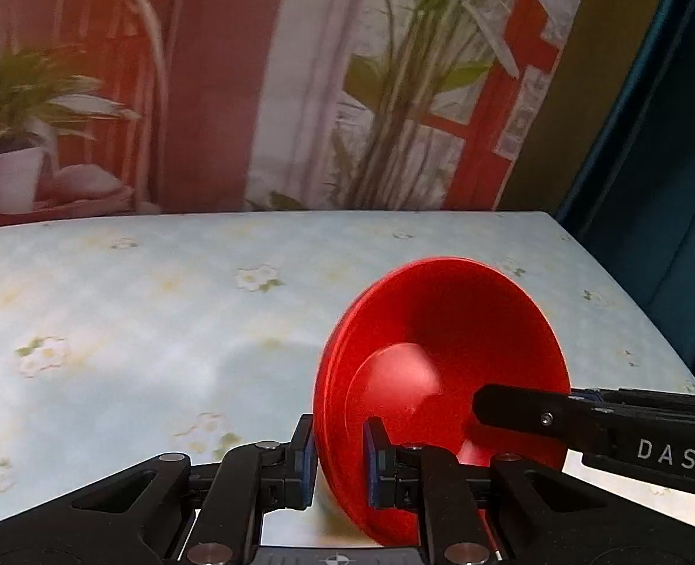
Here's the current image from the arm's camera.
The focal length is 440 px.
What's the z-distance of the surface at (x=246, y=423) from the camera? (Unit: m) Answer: 0.247 meters
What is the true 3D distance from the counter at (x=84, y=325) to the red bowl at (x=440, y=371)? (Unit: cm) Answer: 24.7 centimeters
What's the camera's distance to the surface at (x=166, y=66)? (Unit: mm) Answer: 365 millimeters
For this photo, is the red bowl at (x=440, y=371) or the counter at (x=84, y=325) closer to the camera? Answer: the red bowl
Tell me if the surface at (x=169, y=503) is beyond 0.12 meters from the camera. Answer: nope
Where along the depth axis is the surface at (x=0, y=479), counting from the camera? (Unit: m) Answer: 0.158 meters
